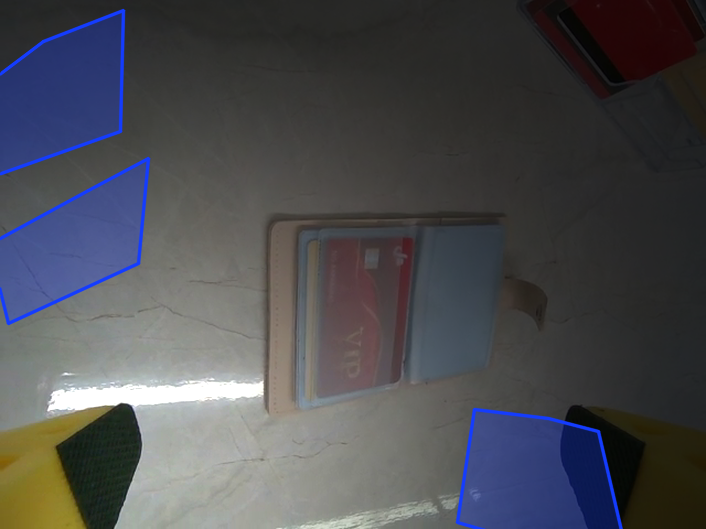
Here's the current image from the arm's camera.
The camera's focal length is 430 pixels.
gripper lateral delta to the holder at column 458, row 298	6.8 cm right.
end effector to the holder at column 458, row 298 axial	16.0 cm.
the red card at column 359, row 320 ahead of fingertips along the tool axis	12.8 cm.
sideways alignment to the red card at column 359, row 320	0.6 cm right.
